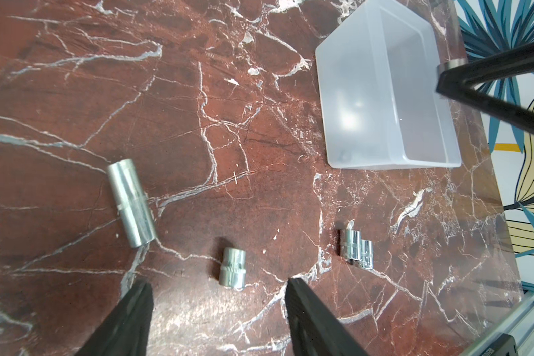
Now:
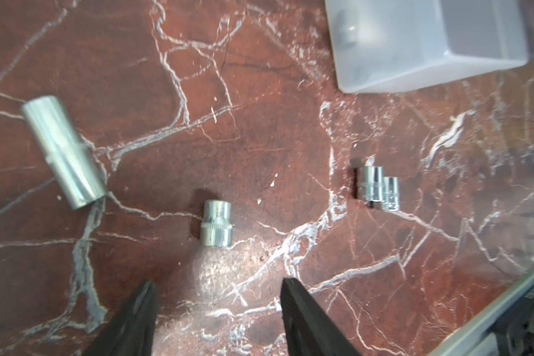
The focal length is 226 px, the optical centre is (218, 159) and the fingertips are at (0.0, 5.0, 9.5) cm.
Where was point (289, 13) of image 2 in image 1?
[294, 104]
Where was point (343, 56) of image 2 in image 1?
[332, 140]
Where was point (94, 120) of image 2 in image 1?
[150, 175]
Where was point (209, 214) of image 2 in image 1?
[228, 259]
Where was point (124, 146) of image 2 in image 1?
[168, 197]
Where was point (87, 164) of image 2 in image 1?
[147, 213]
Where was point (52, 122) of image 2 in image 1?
[128, 180]
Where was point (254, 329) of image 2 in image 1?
out of view
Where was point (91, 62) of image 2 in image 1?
[153, 132]
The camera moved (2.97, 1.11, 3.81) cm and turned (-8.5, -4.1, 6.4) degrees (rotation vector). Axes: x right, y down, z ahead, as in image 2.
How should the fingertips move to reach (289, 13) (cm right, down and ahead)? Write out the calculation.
Same point in image 1: (294, 104)
Lens distortion: small, but non-square pixels can throw off triangulation
Depth by eye ≈ 17.5 cm
Right of the camera ≈ 5.5 cm
Down from the camera ≈ -10.6 cm
From the fingertips = (right, down, depth) - fingertips = (5.5, -10.6, 17.5) - (0.0, 5.0, 9.5) = (5.5, -15.6, 8.0) cm
Is that point where the fingertips would close? no
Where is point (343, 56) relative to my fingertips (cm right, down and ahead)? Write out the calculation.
Same point in image 1: (332, 140)
Lens distortion: small, but non-square pixels can throw off triangulation
Depth by eye ≈ 17.7 cm
Right of the camera ≈ 9.9 cm
Down from the camera ≈ -7.6 cm
From the fingertips = (right, down, depth) - fingertips = (9.9, -7.6, 17.7) - (0.0, 5.0, 9.5) = (9.9, -12.6, 8.2) cm
Is that point where the fingertips would close? no
